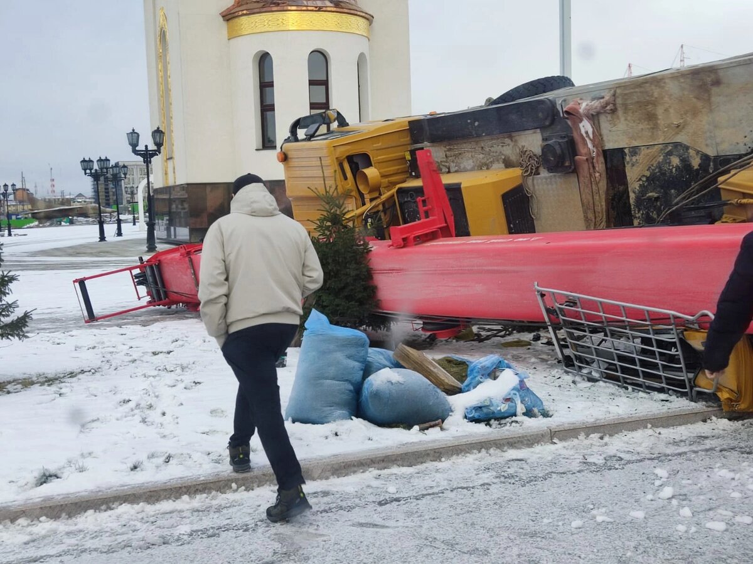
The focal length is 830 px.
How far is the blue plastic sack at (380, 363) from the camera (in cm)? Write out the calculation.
Edges: (364, 366), (401, 366)
Real size ≈ 26.3 cm
Apparent size = 401 - 364 = 37 px
Distance = focal length * real size / apparent size = 830 * 26.3 / 37 = 590.0 cm
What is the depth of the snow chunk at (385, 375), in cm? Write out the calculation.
Edges: (371, 376), (402, 378)
Real size ≈ 20.0 cm
Apparent size = sqrt((402 - 371)^2 + (378 - 376)^2) = 31 px
Distance = focal length * real size / apparent size = 830 * 20.0 / 31 = 535.5 cm
